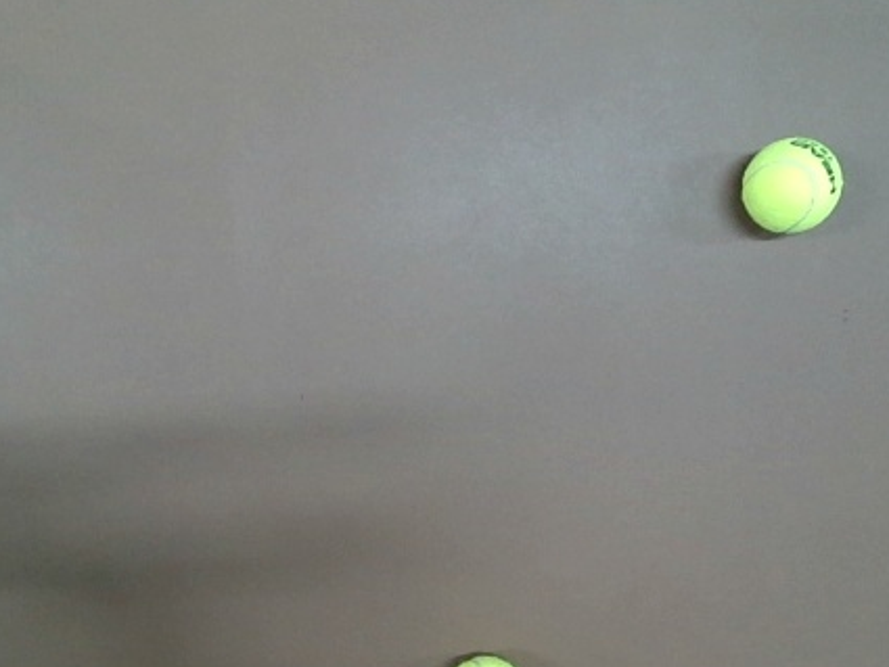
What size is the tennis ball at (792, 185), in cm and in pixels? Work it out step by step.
True span ≈ 6.5 cm
Edge pixels: (792, 139), (792, 233)
Span in the image = 233 - 139 = 94 px
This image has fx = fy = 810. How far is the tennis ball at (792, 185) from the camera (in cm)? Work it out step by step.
Distance = focal length · true span / span in the image = 810 · 6.5 / 94 = 56.0 cm
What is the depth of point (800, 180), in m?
0.555
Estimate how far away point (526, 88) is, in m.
0.604
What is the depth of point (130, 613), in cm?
67.0
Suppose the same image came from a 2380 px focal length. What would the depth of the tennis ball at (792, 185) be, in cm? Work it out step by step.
Distance = focal length · true span / span in the image = 2380 · 6.5 / 94 = 164.6 cm
